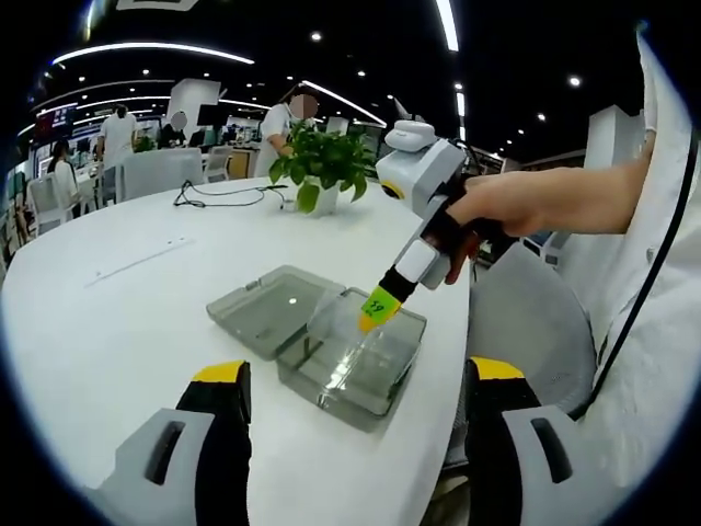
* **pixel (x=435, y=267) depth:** 18 centimeters
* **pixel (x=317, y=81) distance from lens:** 379 centimeters
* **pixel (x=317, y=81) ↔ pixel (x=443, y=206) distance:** 534 centimeters
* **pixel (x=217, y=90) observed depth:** 342 centimeters
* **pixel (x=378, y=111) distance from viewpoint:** 473 centimeters
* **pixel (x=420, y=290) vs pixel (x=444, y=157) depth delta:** 27 centimeters
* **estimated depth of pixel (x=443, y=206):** 16 centimeters
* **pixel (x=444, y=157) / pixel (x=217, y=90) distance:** 593 centimeters
